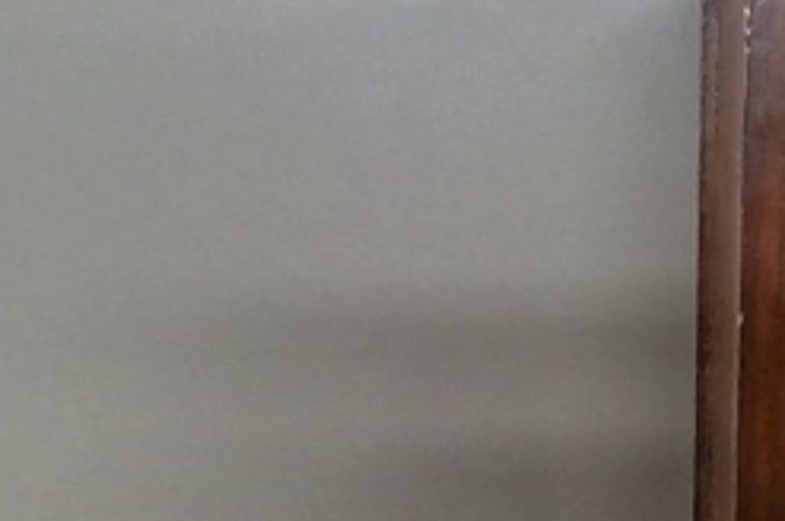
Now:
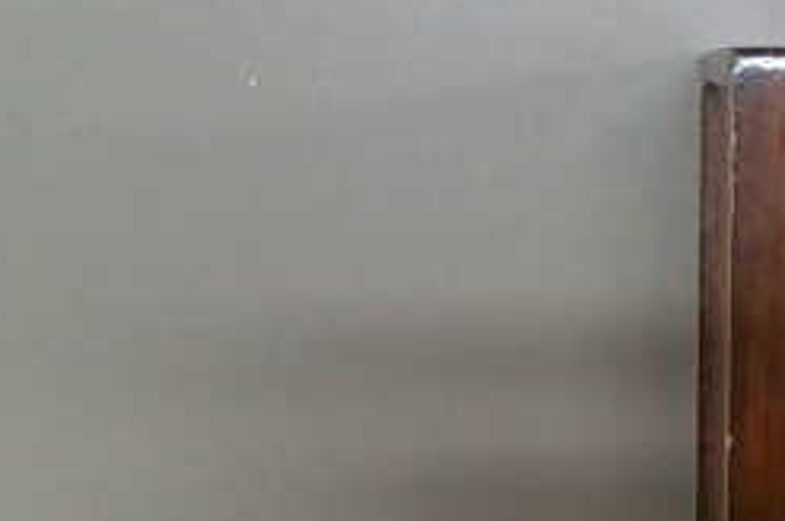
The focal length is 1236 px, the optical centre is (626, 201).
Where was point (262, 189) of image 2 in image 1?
[259, 95]
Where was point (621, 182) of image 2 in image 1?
[621, 89]
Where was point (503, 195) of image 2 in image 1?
[503, 101]
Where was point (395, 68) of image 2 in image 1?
out of view
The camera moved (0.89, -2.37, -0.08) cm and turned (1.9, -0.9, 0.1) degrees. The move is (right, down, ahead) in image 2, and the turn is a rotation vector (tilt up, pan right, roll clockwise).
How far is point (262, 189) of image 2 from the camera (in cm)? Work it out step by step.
In image 1: (259, 95)
Lens distortion: small
Corrected for the turn = (259, 95) rotated by (-1.9, 0.9, -0.1) degrees = (281, 137)
Parallax in y = 137 - 189 = -52 px
Pixels from centre = 137 - 201 = -64 px
Depth = (focal length × move down - pixels from centre × move ahead) / parallax = (1236 × (-2.37) - (-64) × (-0.08)) / (-52) = (-2929.32 - 5.12) / (-52) = -2934.44 / (-52) = 56.4 cm
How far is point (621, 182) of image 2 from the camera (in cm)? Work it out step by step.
In image 1: (621, 89)
Lens distortion: small
Corrected for the turn = (621, 89) rotated by (-1.9, 0.9, -0.1) degrees = (640, 130)
Parallax in y = 130 - 182 = -52 px
Pixels from centre = 130 - 201 = -71 px
Depth = (focal length × move down - pixels from centre × move ahead) / parallax = (1236 × (-2.37) - (-71) × (-0.08)) / (-52) = (-2929.32 - 5.68) / (-52) = -2935 / (-52) = 56.4 cm
